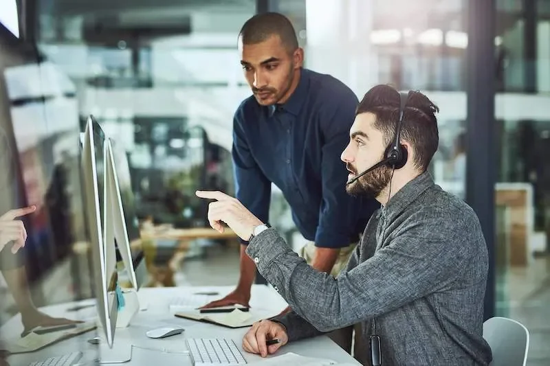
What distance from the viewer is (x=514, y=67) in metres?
3.48

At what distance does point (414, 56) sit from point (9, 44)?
203 cm

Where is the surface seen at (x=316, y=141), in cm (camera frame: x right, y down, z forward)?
(14, -14, 222)

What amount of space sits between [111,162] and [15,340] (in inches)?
24.9

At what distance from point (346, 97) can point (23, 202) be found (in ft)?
3.53

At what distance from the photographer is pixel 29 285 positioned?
185 cm

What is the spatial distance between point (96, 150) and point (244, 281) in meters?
0.98

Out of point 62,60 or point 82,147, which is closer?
point 82,147

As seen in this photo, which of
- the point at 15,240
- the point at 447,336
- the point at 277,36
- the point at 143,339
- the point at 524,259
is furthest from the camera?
the point at 524,259

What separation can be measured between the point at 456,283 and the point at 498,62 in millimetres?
2273

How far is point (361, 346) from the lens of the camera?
2.03 metres

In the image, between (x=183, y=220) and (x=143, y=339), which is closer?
(x=143, y=339)

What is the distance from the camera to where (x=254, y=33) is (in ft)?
6.98

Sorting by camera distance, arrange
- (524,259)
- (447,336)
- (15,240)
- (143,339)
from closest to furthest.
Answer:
(15,240)
(447,336)
(143,339)
(524,259)

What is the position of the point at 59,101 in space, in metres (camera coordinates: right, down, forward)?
(-1.28, -0.48, 3.93)

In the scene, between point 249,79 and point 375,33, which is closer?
point 249,79

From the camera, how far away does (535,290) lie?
3600 mm

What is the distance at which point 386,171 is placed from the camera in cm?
160

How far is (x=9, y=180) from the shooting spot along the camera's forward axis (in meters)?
1.43

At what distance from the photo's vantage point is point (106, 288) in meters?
1.28

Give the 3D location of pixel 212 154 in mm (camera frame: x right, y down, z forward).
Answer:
(-367, -164, 3877)

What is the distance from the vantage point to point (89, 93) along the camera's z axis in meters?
3.88

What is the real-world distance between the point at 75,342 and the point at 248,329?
18.7 inches
